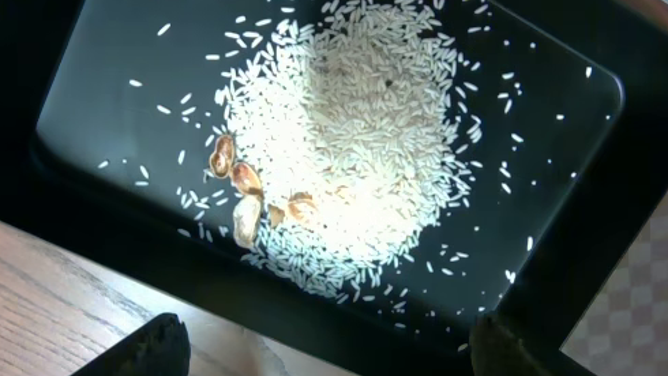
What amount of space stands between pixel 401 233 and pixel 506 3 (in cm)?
11.9

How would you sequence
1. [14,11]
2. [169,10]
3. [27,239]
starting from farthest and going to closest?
[27,239]
[169,10]
[14,11]

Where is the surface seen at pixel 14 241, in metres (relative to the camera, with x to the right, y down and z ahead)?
(-0.159, 0.027, 0.216)

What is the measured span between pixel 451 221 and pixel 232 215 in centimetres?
11.0

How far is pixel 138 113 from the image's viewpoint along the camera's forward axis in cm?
20.2

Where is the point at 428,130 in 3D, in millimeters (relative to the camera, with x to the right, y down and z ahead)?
(45, -28, 213)

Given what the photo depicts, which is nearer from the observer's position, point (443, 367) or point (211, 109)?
point (211, 109)

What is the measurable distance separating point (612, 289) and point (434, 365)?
0.350ft

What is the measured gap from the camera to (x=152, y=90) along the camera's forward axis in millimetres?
200

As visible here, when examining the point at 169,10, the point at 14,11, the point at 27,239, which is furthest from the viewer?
the point at 27,239

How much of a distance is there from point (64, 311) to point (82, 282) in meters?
0.019

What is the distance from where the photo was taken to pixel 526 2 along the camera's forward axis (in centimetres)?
19.4

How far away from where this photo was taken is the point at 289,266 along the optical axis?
0.226 m

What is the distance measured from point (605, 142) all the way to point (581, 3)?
0.253 ft

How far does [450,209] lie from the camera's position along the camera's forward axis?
22.4cm

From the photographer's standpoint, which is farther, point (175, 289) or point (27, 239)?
point (27, 239)

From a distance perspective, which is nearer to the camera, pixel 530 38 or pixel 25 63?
pixel 25 63

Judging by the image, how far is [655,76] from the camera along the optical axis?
0.198 m

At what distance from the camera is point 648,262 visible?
0.241 metres

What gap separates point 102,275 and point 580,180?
0.812 ft

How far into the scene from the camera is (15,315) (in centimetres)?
22.5

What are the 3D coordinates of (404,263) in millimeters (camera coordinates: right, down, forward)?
(36, 39, 230)

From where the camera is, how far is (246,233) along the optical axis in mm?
217
